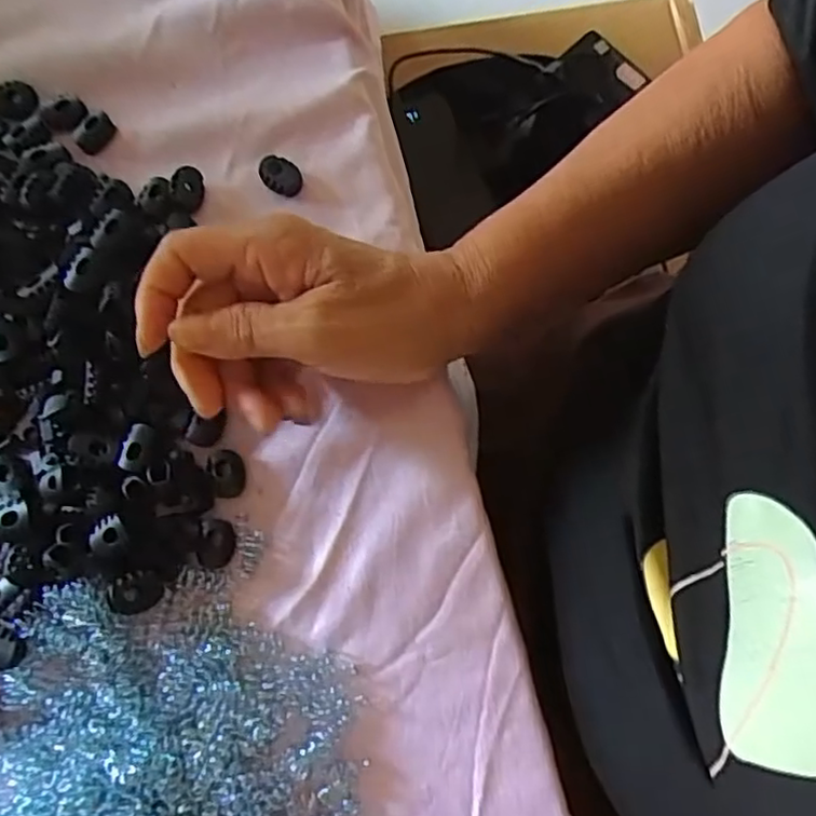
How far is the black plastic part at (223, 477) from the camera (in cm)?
31.8
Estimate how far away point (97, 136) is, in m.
0.354
